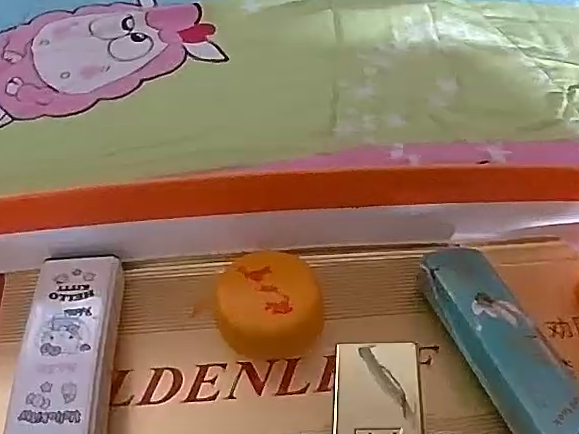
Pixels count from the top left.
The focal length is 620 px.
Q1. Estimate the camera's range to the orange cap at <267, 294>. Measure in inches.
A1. Estimated at 6.3 inches.

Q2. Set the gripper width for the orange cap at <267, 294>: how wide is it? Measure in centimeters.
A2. It measures about 2.9 centimeters.

